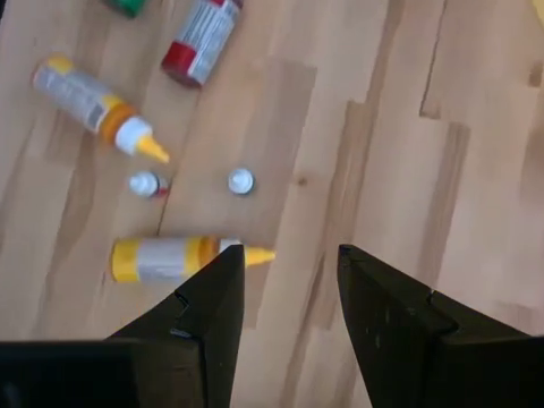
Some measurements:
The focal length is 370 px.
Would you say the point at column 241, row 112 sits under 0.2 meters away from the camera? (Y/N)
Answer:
N
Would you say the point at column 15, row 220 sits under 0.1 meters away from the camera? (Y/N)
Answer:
N
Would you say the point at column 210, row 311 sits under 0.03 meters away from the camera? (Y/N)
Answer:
N
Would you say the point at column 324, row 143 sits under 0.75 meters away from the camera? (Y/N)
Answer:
Y
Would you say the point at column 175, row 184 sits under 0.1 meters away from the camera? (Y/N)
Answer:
N
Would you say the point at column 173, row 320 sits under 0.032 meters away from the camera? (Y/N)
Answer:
N
